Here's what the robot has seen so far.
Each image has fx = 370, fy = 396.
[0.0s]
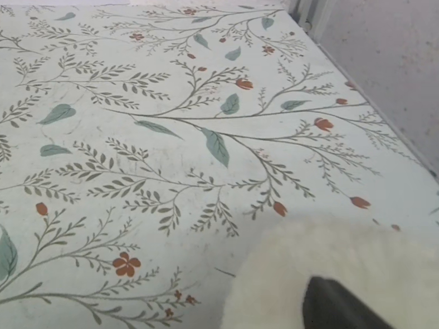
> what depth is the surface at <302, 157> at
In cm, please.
around 31.5cm
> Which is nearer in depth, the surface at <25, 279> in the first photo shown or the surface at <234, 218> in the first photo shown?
the surface at <25, 279> in the first photo shown
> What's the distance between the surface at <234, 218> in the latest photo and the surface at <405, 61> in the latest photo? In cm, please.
around 26.9cm
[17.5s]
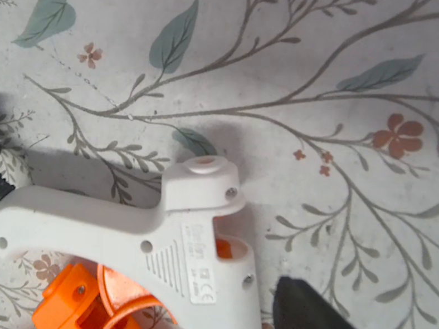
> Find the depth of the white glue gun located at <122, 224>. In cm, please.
around 15.5cm
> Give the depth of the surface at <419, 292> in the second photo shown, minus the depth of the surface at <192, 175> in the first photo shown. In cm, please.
-10.1cm
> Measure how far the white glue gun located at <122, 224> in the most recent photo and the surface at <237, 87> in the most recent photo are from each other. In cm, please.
around 7.1cm
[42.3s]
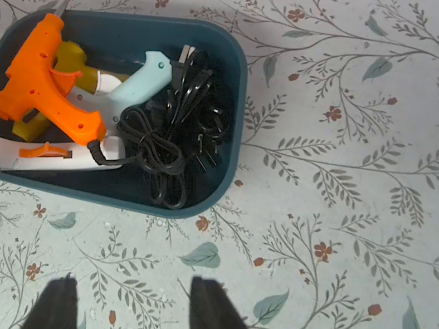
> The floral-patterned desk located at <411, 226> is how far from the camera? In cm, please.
around 35.8cm
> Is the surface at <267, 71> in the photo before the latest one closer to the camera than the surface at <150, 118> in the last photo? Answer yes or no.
yes
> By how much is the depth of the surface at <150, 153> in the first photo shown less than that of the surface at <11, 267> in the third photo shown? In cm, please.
5.8cm
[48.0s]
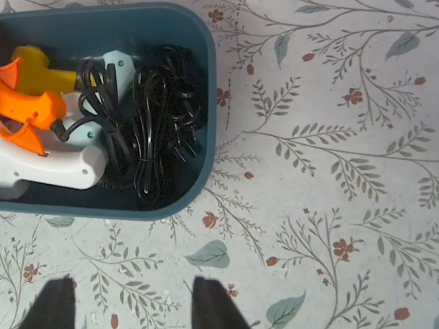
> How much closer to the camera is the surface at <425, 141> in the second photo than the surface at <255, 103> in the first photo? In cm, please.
19.1cm
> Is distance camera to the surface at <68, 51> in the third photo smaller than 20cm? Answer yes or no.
no
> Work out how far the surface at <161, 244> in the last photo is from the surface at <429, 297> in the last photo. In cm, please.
around 18.8cm
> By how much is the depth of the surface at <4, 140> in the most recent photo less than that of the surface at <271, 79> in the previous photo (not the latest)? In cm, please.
12.7cm
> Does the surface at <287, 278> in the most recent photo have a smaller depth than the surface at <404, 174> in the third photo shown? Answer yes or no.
yes
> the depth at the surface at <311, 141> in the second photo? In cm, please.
around 16.3cm
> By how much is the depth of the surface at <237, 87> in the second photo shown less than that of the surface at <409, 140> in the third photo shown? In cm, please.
21.8cm
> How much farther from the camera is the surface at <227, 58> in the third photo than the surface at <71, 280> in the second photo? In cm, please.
16.9cm
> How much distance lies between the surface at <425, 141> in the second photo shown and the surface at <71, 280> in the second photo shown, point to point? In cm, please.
around 15.2cm
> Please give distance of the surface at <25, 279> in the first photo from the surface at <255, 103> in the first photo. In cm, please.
around 23.3cm
